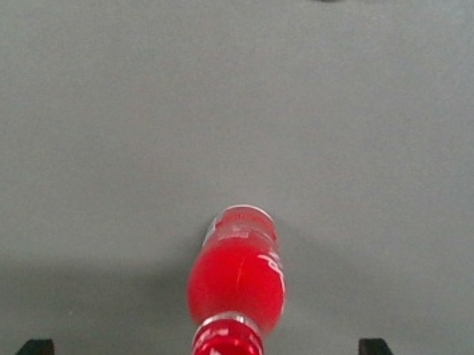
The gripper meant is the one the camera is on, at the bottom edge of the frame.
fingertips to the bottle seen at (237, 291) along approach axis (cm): 8.0
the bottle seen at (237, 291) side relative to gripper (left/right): right
